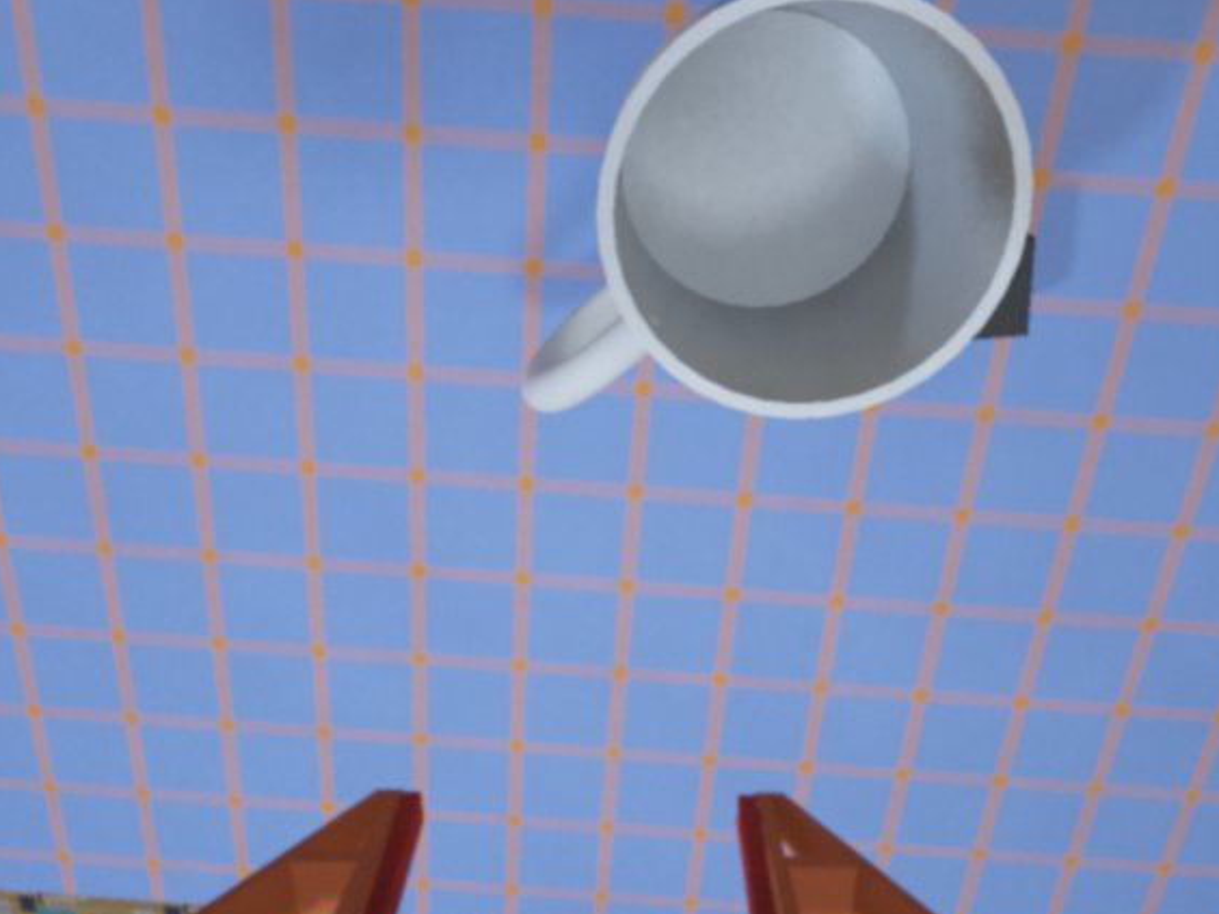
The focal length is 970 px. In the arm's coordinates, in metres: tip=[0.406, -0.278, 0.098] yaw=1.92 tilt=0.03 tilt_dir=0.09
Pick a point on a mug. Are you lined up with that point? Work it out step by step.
Mug: at (800, 206)
Where the gripper would land: (617, 352)
Offset right in the image ≈ 0.050 m
Offset up in the image ≈ 0.043 m
Image right, in the arm's axes = (cos(yaw), sin(yaw)) = (cos(1.92), sin(1.92)) = (-0.342, 0.940)
Image up, in the arm's axes = (-sin(yaw), cos(yaw)) = (-0.940, -0.342)
Move = offset right · image right + offset up · image up = 0.050 · (-0.342, 0.940) + 0.043 · (-0.940, -0.342) = (-0.058, 0.032) m
Target = tip + move = (0.406, -0.278) + (-0.058, 0.032) = (0.348, -0.246) m
Length of the move = √((-0.058)² + 0.032²) = 0.066 m
Lined up (within 0.02 m)? 0.066 ≥ 0.02, so no
